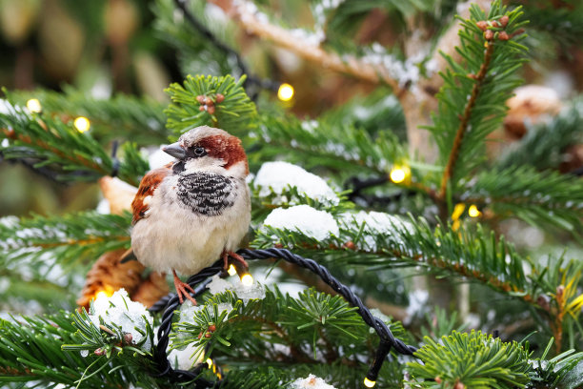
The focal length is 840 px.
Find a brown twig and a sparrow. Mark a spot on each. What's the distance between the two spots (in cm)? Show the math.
Brown twig: pixel (466, 119), depth ≈ 61.4 cm
Sparrow: pixel (192, 206), depth ≈ 56.4 cm
Offset in the image plane ≈ 20.4 cm
Depth offset = 61.4 − 56.4 = 5.0 cm
Distance = √(offset in the image plane² + depth offset²) = √(20.4² + 5.0²) = 21.0 cm
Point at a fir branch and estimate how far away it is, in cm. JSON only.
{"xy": [420, 252], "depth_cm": 56.9}
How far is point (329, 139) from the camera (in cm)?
70.2
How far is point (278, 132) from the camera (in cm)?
69.4
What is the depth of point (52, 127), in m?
0.64
